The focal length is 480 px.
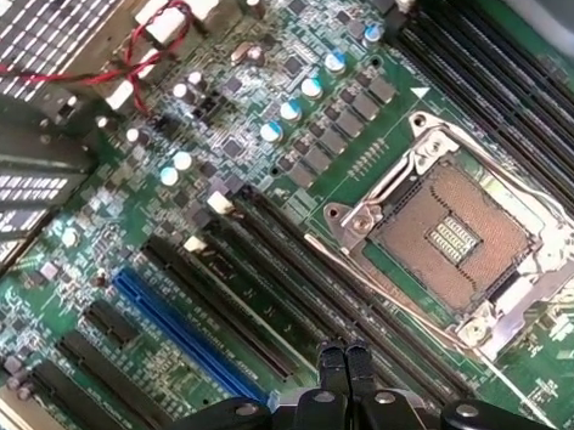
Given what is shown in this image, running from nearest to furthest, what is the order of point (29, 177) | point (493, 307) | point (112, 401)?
point (29, 177) < point (493, 307) < point (112, 401)

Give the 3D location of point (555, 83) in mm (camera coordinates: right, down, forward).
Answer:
(116, -57, 202)

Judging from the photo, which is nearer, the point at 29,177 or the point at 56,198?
the point at 29,177

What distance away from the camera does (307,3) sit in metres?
0.214

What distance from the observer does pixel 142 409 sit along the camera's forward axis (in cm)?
22.1

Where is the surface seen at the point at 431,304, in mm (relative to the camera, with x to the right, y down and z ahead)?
(65, 40, 211)

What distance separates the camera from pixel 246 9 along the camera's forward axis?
8.47 inches

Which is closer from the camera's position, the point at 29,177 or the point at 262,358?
the point at 29,177

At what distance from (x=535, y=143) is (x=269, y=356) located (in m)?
0.149

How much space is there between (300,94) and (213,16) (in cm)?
4.9

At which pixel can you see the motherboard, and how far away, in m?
(283, 134), 0.216 m

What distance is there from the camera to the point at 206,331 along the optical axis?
0.734 ft

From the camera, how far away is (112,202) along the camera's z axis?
22.6 cm

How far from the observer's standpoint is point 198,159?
22.1 cm

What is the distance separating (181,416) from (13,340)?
0.291ft

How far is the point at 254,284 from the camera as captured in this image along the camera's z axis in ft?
0.712

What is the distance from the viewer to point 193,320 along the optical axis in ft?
0.735

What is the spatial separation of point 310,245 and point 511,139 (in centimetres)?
9.8
